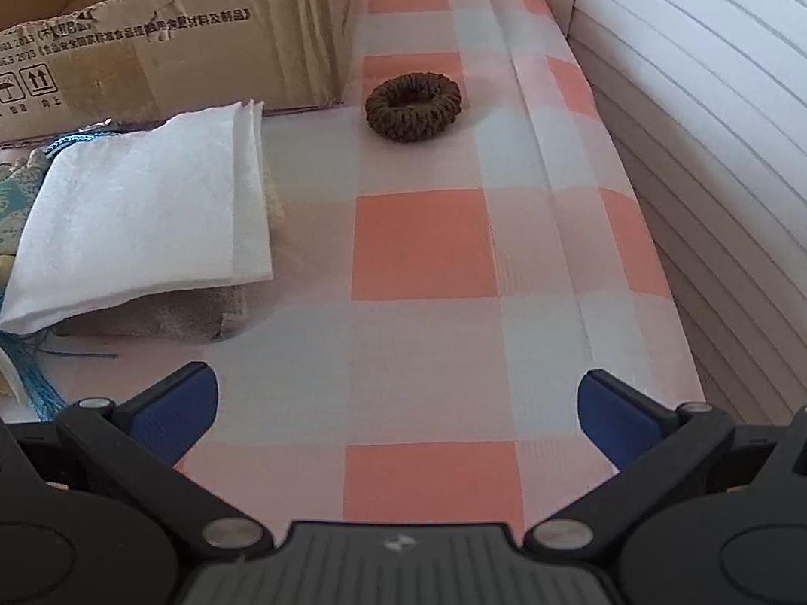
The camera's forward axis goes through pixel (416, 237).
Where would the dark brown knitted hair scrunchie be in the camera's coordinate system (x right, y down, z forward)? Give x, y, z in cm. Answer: (0.4, -6.4, 26.3)
